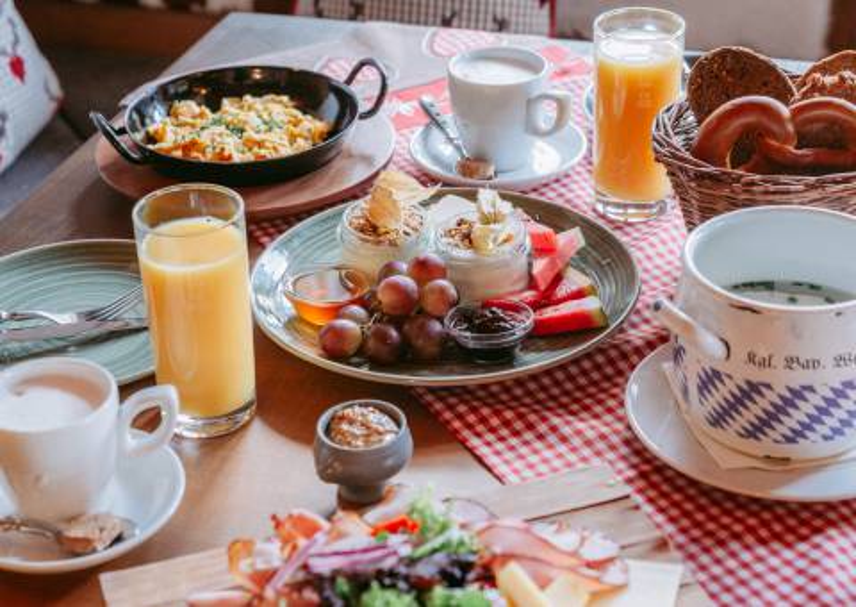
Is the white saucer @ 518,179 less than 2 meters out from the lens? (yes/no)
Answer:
yes
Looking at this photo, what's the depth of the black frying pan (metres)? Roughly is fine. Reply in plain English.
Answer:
The camera sees the black frying pan at a depth of 1.6 meters.
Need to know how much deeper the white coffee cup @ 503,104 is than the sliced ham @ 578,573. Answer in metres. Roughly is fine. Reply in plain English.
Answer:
The front-to-back separation from the sliced ham @ 578,573 back to the white coffee cup @ 503,104 is 0.5 meters.
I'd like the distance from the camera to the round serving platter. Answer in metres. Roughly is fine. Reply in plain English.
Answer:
From the viewpoint of this photo, the round serving platter is 1.2 meters away.
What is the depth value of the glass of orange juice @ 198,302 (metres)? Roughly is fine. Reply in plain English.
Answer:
The distance between the lens and the glass of orange juice @ 198,302 is 1.2 meters.
